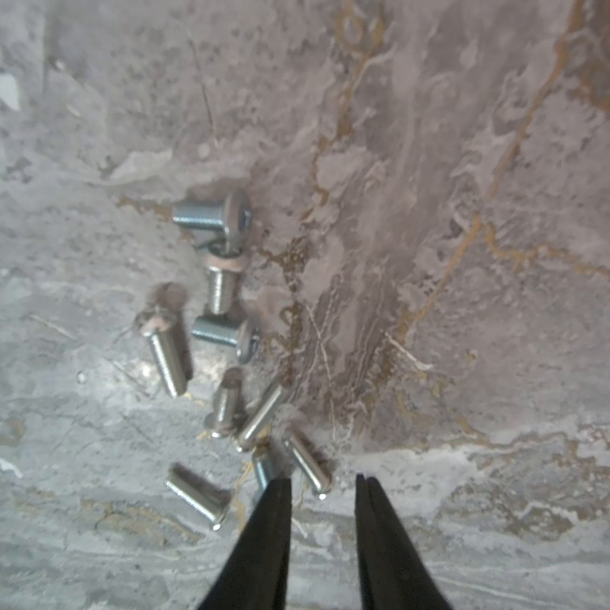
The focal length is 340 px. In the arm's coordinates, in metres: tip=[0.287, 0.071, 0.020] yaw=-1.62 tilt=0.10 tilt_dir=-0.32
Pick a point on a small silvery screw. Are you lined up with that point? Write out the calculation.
Small silvery screw: at (321, 481)
Where the gripper would land: (328, 456)
Error right in the image: about -0.003 m
Error up in the image: about -0.009 m
Image right, in the arm's axes = (cos(yaw), sin(yaw)) = (cos(-1.62), sin(-1.62)) = (-0.049, -0.999)
Image up, in the arm's axes = (-sin(yaw), cos(yaw)) = (0.999, -0.049)
Move = error right * image right + error up * image up = -0.003 * (-0.049, -0.999) + (-0.009) * (0.999, -0.049) = (-0.009, 0.003) m
New position = tip + move = (0.287, 0.071) + (-0.009, 0.003) = (0.278, 0.074) m
Length of the move = sqrt((-0.009)^2 + 0.003^2) = 0.009 m
Lined up (within 0.02 m)? 0.009 < 0.02, so yes
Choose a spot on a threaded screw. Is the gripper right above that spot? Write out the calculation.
Threaded screw: at (212, 329)
Where the gripper would land: (328, 456)
Error right in the image: about -0.030 m
Error up in the image: about 0.044 m
Image right, in the arm's axes = (cos(yaw), sin(yaw)) = (cos(-1.62), sin(-1.62)) = (-0.049, -0.999)
Image up, in the arm's axes = (-sin(yaw), cos(yaw)) = (0.999, -0.049)
Move = error right * image right + error up * image up = -0.030 * (-0.049, -0.999) + 0.044 * (0.999, -0.049) = (0.045, 0.028) m
New position = tip + move = (0.287, 0.071) + (0.045, 0.028) = (0.332, 0.099) m
Length of the move = sqrt(0.045^2 + 0.028^2) = 0.053 m
Lined up (within 0.02 m)? 0.053 >= 0.02, so no
